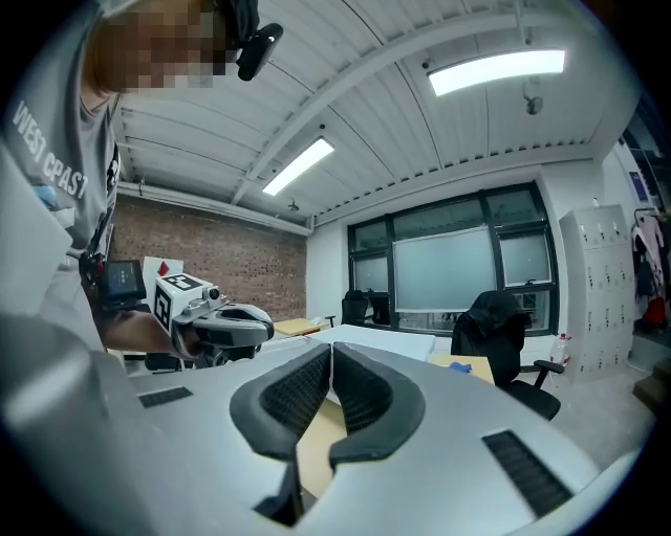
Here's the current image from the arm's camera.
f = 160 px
- depth excess of pixel (273, 204) over pixel (252, 146): 1.50 metres
- camera depth of pixel (199, 258): 2.27 metres
- estimated depth of pixel (419, 295): 2.56 metres
- pixel (337, 181) distance to camera: 2.47 metres
- est. distance pixel (252, 146) to pixel (199, 258): 2.03 metres
- estimated depth of pixel (213, 224): 2.46 metres
